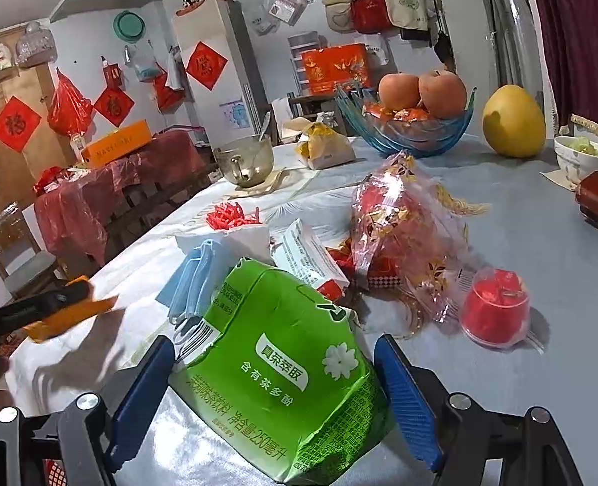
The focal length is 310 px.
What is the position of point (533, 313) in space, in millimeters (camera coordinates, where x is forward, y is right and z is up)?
(170, 170, -47)

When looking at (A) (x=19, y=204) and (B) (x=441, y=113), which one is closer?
(B) (x=441, y=113)

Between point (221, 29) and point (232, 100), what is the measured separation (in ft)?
2.07

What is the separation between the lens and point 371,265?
21.5 cm

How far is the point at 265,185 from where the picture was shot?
506 millimetres

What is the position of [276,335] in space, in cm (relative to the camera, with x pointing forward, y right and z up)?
(10.6, -0.8, -3.3)

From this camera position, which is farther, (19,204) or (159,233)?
(19,204)

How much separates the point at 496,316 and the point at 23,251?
2.43 metres

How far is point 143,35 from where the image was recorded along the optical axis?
2.27 metres

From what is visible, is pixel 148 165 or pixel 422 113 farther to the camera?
pixel 148 165

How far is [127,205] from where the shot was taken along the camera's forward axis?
1487 millimetres

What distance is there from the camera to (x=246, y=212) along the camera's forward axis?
43.4cm

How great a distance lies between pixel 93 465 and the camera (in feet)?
0.13

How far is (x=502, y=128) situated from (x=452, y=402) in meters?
0.50

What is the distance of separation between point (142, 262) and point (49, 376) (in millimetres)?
199

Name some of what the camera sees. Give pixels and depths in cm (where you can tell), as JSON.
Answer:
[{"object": "clear patterned bag", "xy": [410, 228]}, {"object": "crumpled green tea carton", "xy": [280, 378], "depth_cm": 9.7}, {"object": "pomelo", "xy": [515, 123], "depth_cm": 38.0}, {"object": "red jelly cup", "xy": [497, 308], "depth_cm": 15.4}, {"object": "small white bowl", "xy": [585, 158]}]

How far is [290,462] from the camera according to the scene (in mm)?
81

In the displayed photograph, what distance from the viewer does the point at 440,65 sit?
181.0cm
